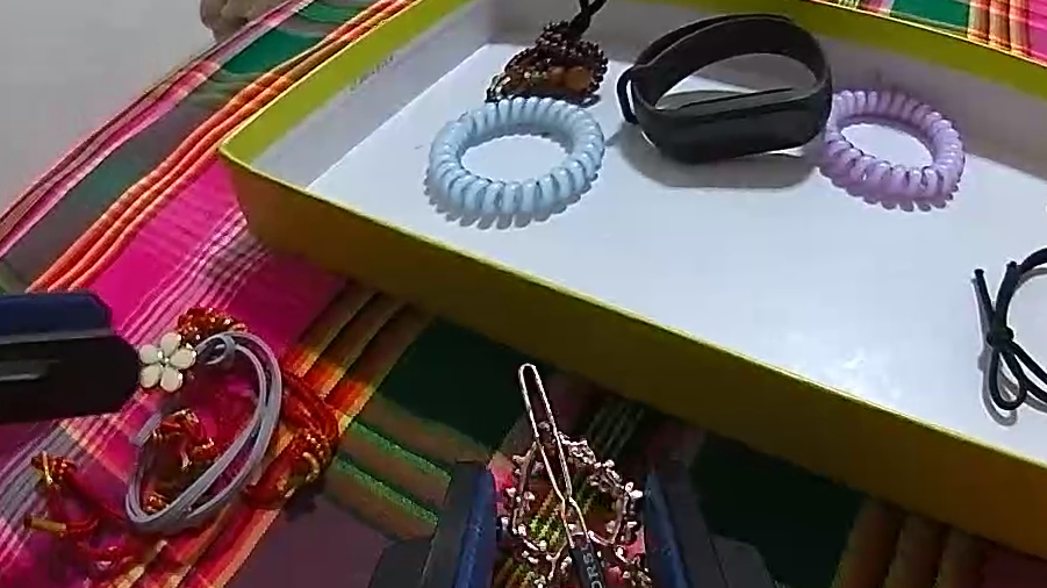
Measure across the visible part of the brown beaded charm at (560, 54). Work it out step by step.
Physical size ≈ 2.7 cm
Edges: (539, 35), (598, 90)
Size in the image = √((598 − 539)² + (90 − 35)²) = 81 px
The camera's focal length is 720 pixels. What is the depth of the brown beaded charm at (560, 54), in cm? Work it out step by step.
Depth = focal length × physical size ÷ size in the image = 720 × 2.7 ÷ 81 = 24.0 cm
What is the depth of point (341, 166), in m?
0.231
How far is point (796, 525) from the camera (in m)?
0.135
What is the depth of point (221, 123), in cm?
26.5
